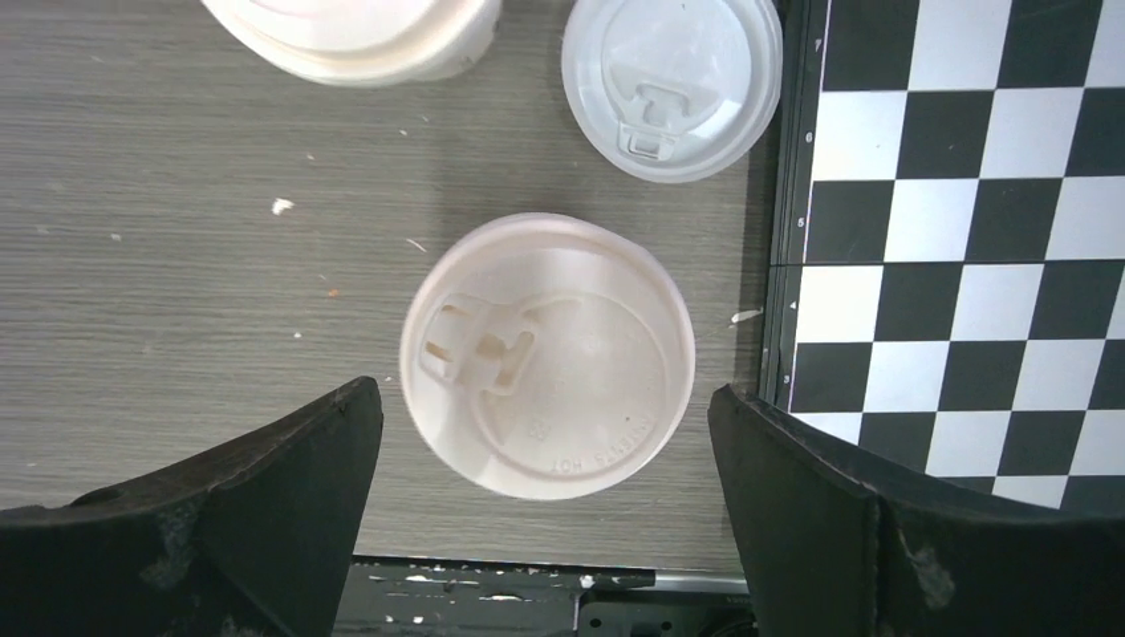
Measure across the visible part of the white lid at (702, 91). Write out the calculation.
True span ≈ 8.9 cm
Endpoints: (565, 91), (779, 91)
Apparent span = 779 - 565 = 214 px
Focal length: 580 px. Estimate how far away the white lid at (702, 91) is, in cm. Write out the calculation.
Distance = focal length × true span / apparent span = 580 × 8.9 / 214 = 24.1 cm
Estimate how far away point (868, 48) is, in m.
0.230
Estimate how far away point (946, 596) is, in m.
0.061
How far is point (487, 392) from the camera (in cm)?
16.6
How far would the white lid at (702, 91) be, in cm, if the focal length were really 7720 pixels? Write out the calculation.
Distance = focal length × true span / apparent span = 7720 × 8.9 / 214 = 321.1 cm
